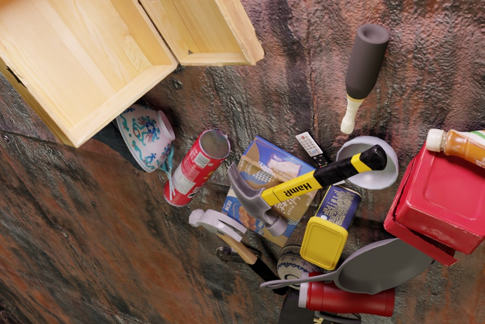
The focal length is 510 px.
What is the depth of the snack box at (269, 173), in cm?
101.4
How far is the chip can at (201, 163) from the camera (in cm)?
106.5
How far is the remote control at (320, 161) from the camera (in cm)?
91.9
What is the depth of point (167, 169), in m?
1.071
